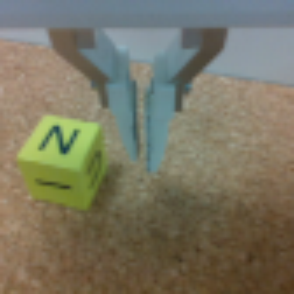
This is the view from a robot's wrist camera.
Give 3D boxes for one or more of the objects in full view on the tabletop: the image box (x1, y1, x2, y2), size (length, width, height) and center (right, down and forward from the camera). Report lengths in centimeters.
1. yellow letter cube: [18, 116, 108, 210], [3.5, 3.5, 3.5], [-4.4, 1.0, 20.6] cm

